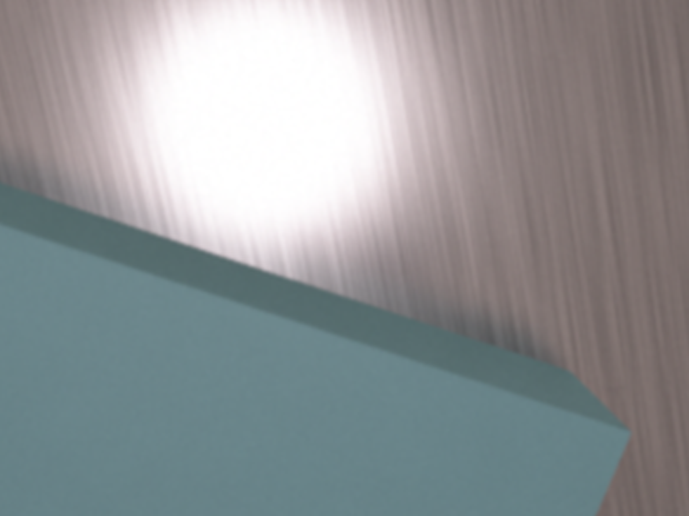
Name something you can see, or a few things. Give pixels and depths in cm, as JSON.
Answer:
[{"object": "block", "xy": [201, 418], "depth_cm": 12.6}]

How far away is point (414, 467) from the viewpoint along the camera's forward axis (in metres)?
0.129

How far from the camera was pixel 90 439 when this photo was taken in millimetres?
125

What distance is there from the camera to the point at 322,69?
0.145m

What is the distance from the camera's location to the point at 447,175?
0.490 ft

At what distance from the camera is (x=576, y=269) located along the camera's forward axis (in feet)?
0.503

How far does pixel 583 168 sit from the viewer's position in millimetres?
151

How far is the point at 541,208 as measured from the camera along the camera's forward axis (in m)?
0.151
